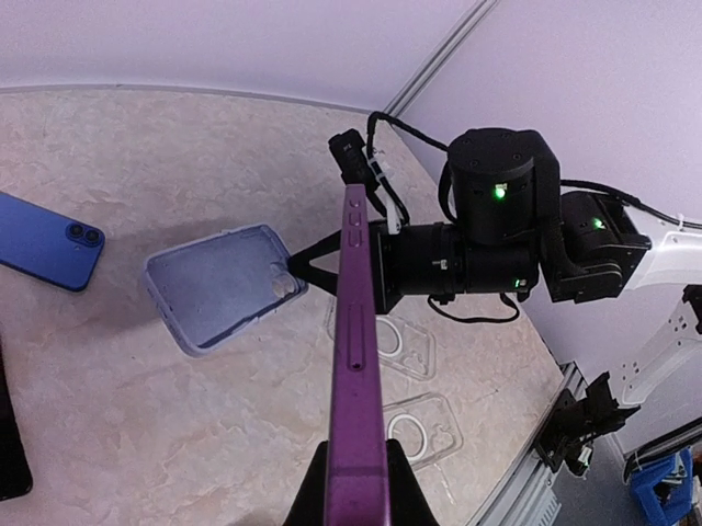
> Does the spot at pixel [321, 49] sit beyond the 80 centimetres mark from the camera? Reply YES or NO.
NO.
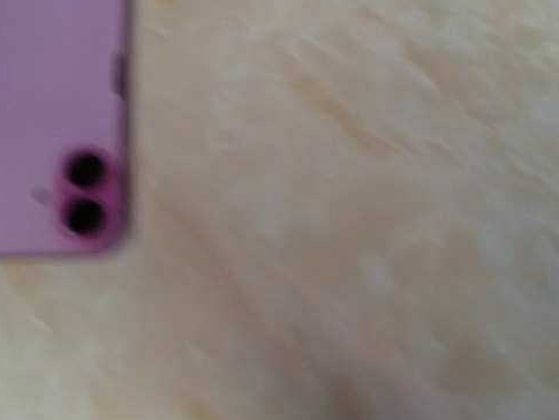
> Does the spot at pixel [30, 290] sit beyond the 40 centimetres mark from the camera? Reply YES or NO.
NO.
